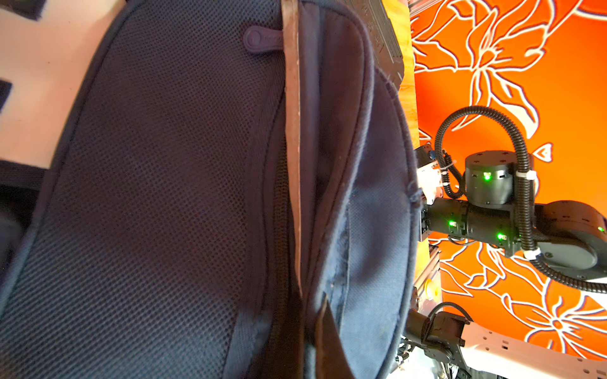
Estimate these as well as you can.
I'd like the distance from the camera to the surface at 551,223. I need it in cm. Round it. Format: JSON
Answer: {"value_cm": 26}
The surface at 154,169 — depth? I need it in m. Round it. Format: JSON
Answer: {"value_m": 0.10}
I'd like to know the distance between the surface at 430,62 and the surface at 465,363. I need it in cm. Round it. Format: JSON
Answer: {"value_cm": 72}
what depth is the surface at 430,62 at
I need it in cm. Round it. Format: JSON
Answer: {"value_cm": 65}
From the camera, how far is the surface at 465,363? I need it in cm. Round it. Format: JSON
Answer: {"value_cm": 42}
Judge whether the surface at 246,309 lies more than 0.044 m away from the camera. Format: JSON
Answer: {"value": true}
